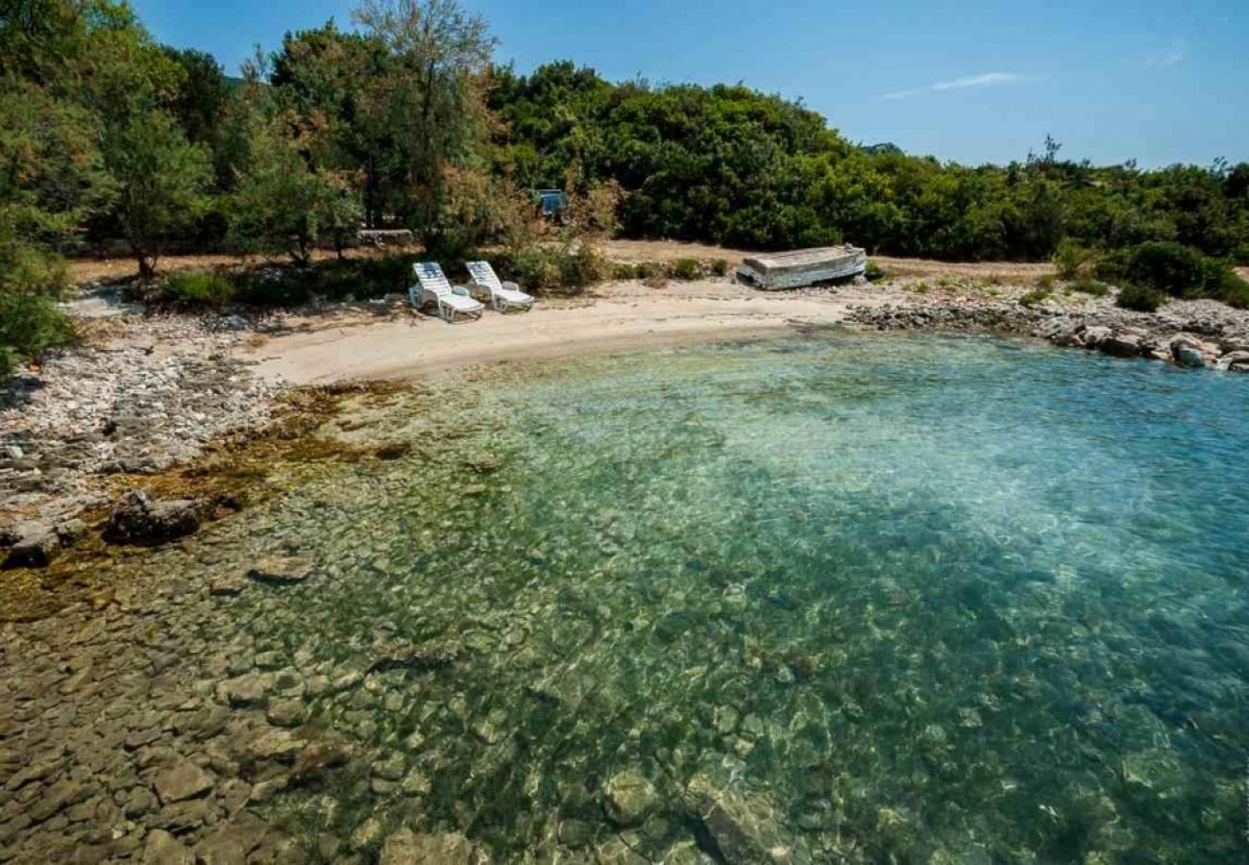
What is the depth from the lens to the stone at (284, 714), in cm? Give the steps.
Edge pixels: (266, 713), (307, 713)
True size across the view ≈ 36.6 cm
Apparent size = 307 - 266 = 41 px
Focal length ≈ 590 px
Distance from the camera = focal length × true size / apparent size = 590 × 36.6 / 41 = 526.7 cm
